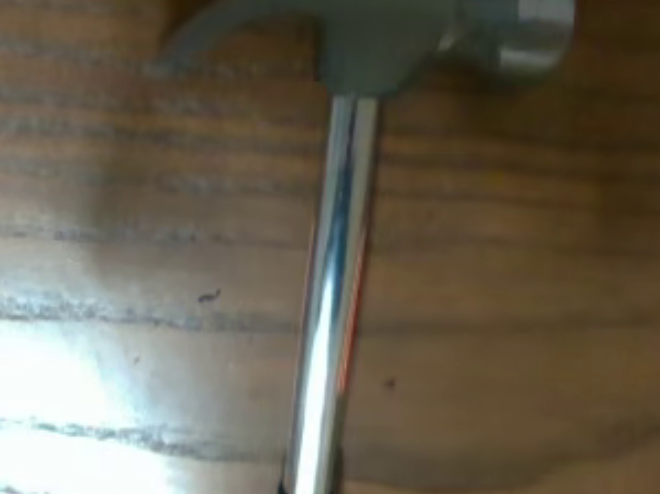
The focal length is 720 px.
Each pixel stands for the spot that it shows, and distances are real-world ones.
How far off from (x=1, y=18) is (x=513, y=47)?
0.09 metres

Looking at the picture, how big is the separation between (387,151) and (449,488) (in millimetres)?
75

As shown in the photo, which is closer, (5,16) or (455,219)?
(5,16)

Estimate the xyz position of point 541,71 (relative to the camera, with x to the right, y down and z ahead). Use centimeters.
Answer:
(3.4, -2.8, 12.3)

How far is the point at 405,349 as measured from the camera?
147 millimetres

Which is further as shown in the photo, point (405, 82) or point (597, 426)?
point (597, 426)

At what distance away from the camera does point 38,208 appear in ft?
0.42

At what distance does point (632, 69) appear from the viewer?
0.14 meters

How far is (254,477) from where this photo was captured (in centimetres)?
15.0

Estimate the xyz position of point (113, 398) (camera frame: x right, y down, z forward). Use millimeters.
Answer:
(-44, 31, 141)

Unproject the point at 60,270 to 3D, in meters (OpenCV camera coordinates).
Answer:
(-0.052, 0.004, 0.133)

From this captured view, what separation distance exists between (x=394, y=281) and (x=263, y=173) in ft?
0.11

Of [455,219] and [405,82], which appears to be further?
[455,219]

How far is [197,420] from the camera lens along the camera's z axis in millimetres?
145

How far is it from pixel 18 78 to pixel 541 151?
0.10m

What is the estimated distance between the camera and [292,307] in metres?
0.14

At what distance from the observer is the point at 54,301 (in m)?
0.13

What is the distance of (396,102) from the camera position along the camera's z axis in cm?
13.3

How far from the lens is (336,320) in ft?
0.45

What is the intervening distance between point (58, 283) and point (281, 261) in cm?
4.3

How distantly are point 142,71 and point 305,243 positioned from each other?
4.3 cm
